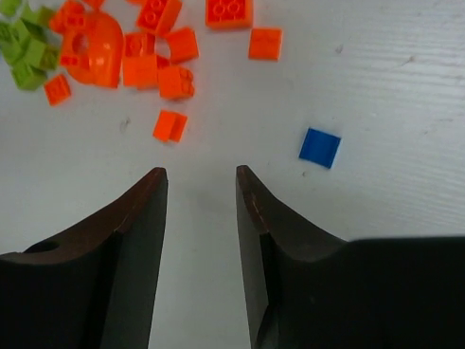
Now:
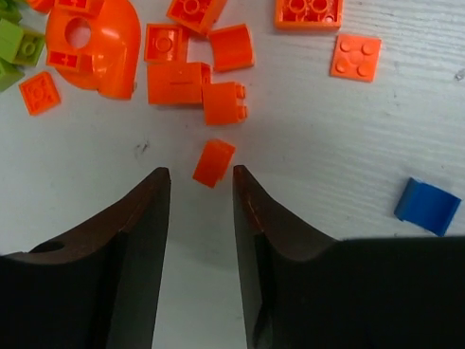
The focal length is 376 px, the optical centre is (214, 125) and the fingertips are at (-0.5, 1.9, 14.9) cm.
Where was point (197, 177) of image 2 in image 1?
[155, 136]
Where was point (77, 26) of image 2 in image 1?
[80, 39]
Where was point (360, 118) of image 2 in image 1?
[272, 87]
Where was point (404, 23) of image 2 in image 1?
[297, 17]
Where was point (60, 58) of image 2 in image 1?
[67, 60]
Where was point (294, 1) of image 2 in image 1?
[216, 7]
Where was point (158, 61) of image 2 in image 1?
[132, 57]
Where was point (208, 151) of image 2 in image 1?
[163, 118]
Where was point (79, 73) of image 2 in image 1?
[80, 71]
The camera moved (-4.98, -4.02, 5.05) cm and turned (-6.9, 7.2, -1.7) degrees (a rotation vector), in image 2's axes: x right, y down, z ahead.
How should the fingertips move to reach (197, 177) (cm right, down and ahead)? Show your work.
Same point in image 1: (155, 136)
Lens distortion: small
With the camera's turn undone = (155, 136) rotated by (6.9, -7.2, 1.7) degrees = (105, 88)
Parallax in x = 105 - 197 = -92 px
Pixels from centre = 105 - 214 = -109 px
Depth = (focal length * move right - pixels from centre * move ahead) / parallax = (376 * (-4.98) - (-109) * 5.05) / (-92) = (-1872.48 - (-550.45)) / (-92) = -1322.03 / (-92) = 14.4 cm
Right of the camera = (x - centre x) * depth / focal length = (197 - 214) * 14.4 / 376 = -0.7 cm
Down from the camera = (y - centre y) * depth / focal length = (177 - 125) * 14.4 / 376 = 2.0 cm
From the fingertips = (right, down, depth) - fingertips = (-0.7, 2.0, 14.4) - (-0.5, 1.9, 14.9) = (-0.2, 0.1, -0.5) cm
Between the fingers? yes
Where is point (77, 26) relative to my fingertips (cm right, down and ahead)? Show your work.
Same point in image 1: (80, 39)
Lens distortion: small
With the camera's turn undone = (80, 39) rotated by (6.9, -7.2, 1.7) degrees = (21, -22)
Parallax in x = 21 - 77 = -56 px
Pixels from centre = 21 - 214 = -193 px
Depth = (focal length * move right - pixels from centre * move ahead) / parallax = (376 * (-4.98) - (-193) * 5.05) / (-56) = (-1872.48 - (-974.65)) / (-56) = -897.83 / (-56) = 16.0 cm
Right of the camera = (x - centre x) * depth / focal length = (77 - 214) * 16.0 / 376 = -5.8 cm
Down from the camera = (y - centre y) * depth / focal length = (26 - 125) * 16.0 / 376 = -4.2 cm
From the fingertips = (right, down, depth) - fingertips = (-5.8, -4.2, 16.0) - (-0.5, 1.9, 14.9) = (-5.3, -6.1, 1.1) cm
Between the fingers? no
